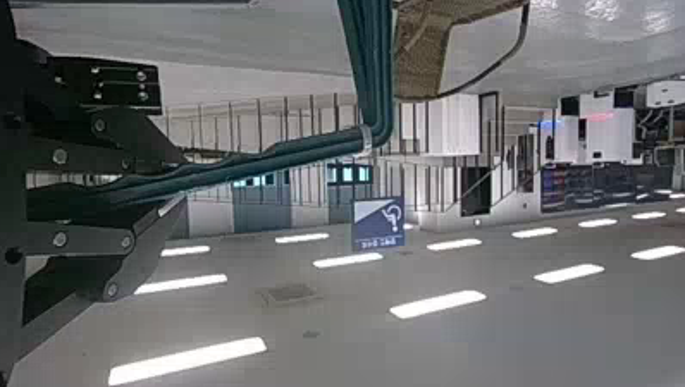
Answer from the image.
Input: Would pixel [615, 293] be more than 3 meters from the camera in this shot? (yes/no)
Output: Yes.
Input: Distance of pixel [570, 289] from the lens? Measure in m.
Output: 4.43 meters.
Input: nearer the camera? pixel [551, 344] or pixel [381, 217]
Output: Pixel [551, 344].
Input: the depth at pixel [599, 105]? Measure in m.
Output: 5.46 meters.
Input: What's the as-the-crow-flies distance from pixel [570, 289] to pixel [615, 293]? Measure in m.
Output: 0.45 meters.
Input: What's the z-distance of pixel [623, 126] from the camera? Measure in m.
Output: 5.47 meters.
